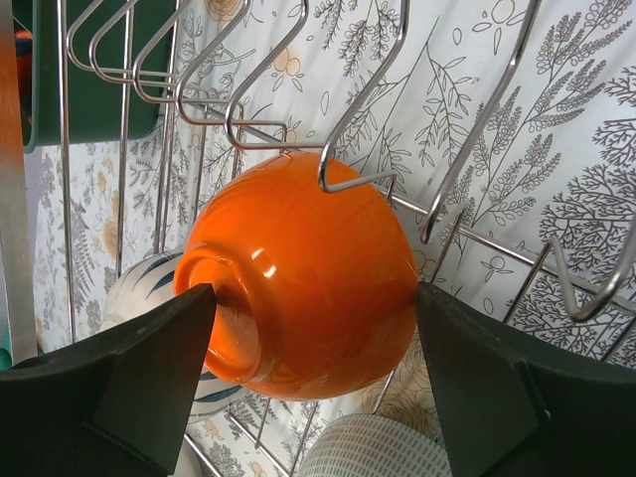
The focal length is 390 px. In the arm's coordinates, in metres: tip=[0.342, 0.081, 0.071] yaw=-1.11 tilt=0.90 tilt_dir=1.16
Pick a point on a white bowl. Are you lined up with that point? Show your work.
White bowl: pixel (361, 444)
Spot straight below the gripper: (314, 293)
Error right in the image ≈ 0.013 m
Error up in the image ≈ -0.072 m
Image right, in the arm's axes = (cos(yaw), sin(yaw)) = (cos(-1.11), sin(-1.11)) = (0.445, -0.896)
Image up, in the arm's axes = (-sin(yaw), cos(yaw)) = (0.896, 0.445)
Move = error right × image right + error up × image up = 0.013 × (0.445, -0.896) + (-0.072) × (0.896, 0.445) = (-0.059, -0.044) m
New position = tip + move = (0.342, 0.081) + (-0.059, -0.044) = (0.283, 0.037) m
Length of the move = √((-0.059)² + (-0.044)²) = 0.074 m
Lined up (within 0.02 m)? 0.074 ≥ 0.02, so no
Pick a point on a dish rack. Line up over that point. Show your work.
Dish rack: pixel (211, 106)
Spot straight below the gripper: (314, 293)
Error right in the image ≈ -0.135 m
Error up in the image ≈ 0.081 m
Image right, in the arm's axes = (cos(yaw), sin(yaw)) = (cos(-1.11), sin(-1.11)) = (0.445, -0.896)
Image up, in the arm's axes = (-sin(yaw), cos(yaw)) = (0.896, 0.445)
Move = error right × image right + error up × image up = -0.135 × (0.445, -0.896) + 0.081 × (0.896, 0.445) = (0.013, 0.157) m
New position = tip + move = (0.342, 0.081) + (0.013, 0.157) = (0.355, 0.238) m
Length of the move = √(0.013² + 0.157²) = 0.158 m
Already lined up (within 0.02 m)? 0.158 ≥ 0.02, so no
